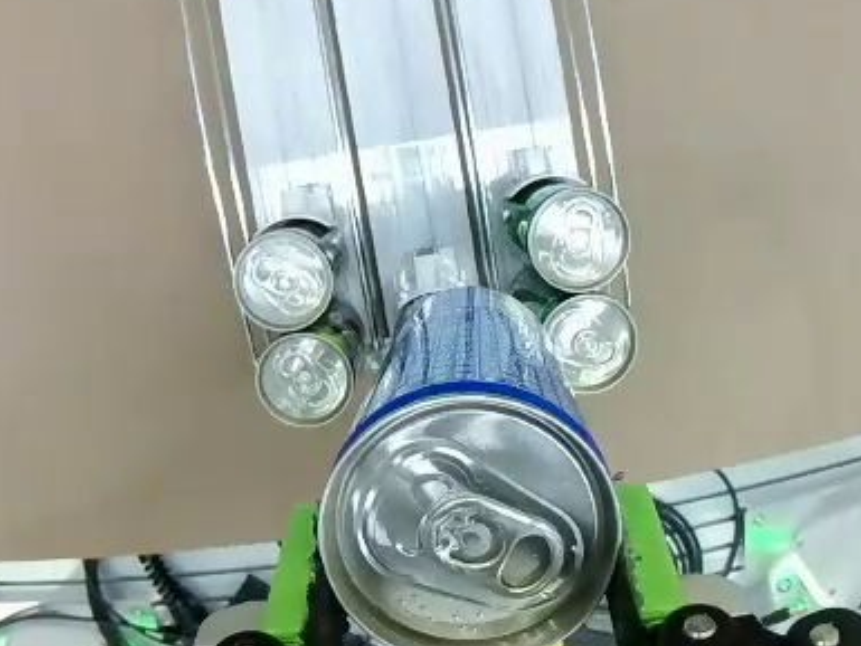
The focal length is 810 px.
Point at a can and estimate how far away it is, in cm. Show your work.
Location: (571, 231)
Edges: (532, 266), (603, 195)
Span in the image = √((603 - 532)² + (266 - 195)²) = 100 px
Physical span ≈ 5.0 cm
Depth = focal length · physical span / span in the image = 810 · 5.0 / 100 = 40.5 cm
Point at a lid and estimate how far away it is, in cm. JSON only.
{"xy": [589, 331], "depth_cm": 39.8}
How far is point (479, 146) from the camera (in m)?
0.513
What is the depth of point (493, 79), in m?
0.506
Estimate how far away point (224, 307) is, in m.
0.539
